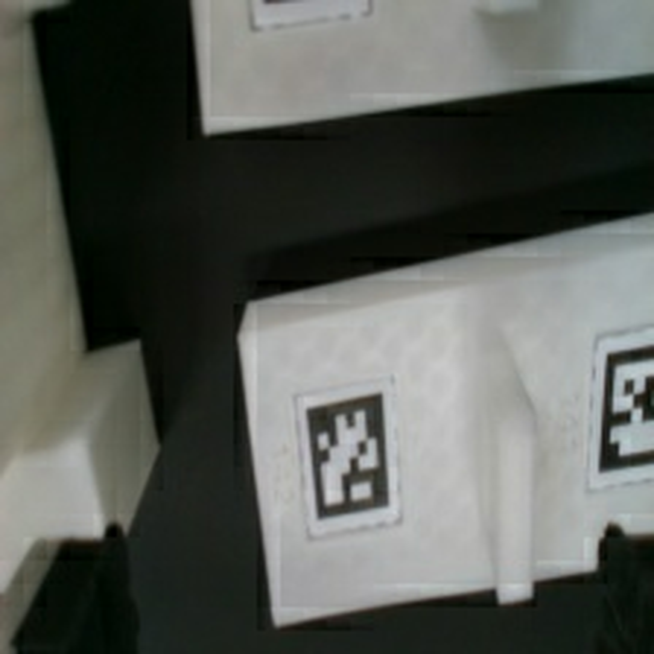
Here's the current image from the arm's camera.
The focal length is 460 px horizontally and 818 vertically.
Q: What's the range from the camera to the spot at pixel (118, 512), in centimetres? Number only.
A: 11.2
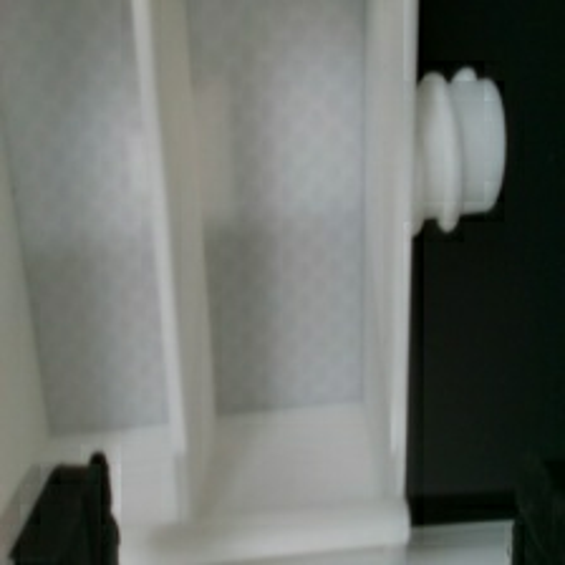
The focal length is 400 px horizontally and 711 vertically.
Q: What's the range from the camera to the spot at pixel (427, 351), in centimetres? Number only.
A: 15.6
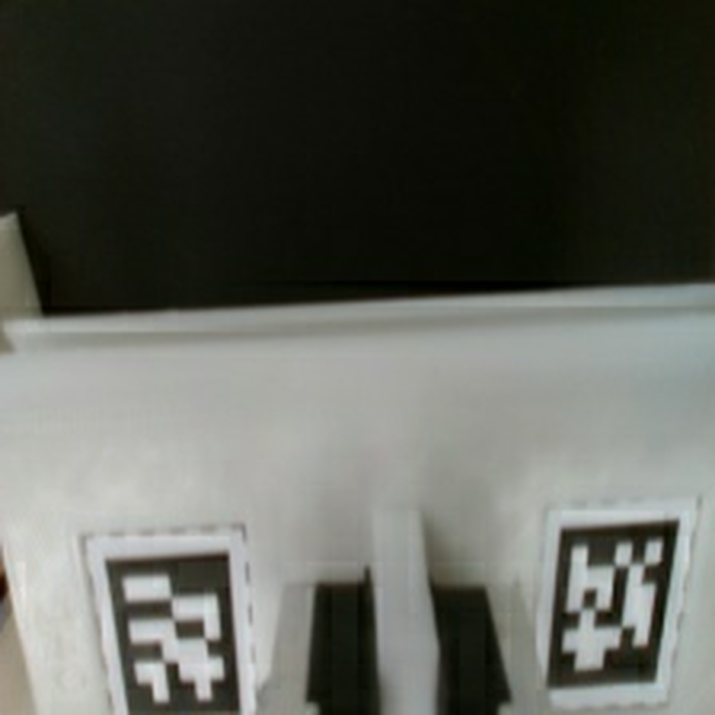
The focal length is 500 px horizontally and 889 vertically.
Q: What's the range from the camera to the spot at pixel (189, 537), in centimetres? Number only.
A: 10.9
